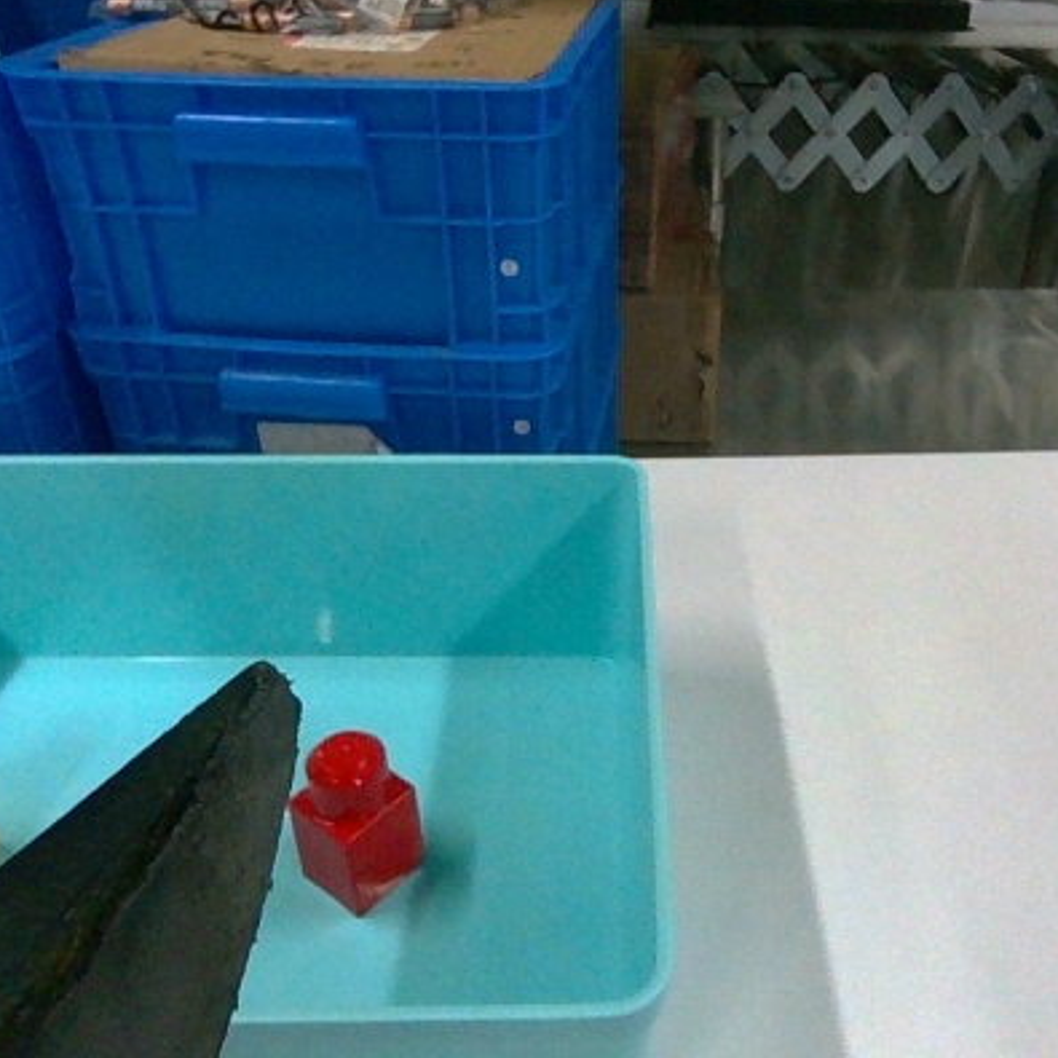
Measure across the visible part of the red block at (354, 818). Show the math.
True size ≈ 4.4 cm
Edges: (304, 863), (400, 778)
Size in pixels = √((400 - 304)² + (863 - 778)²) = 128 px
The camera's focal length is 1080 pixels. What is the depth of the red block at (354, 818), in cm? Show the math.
Depth = focal length · true size / size in pixels = 1080 · 4.4 / 128 = 37.1 cm
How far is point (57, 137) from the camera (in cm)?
61.4
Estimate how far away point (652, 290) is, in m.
1.087
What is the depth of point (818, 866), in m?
0.395
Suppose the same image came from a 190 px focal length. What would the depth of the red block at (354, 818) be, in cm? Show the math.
Depth = focal length · true size / size in pixels = 190 · 4.4 / 128 = 6.5 cm
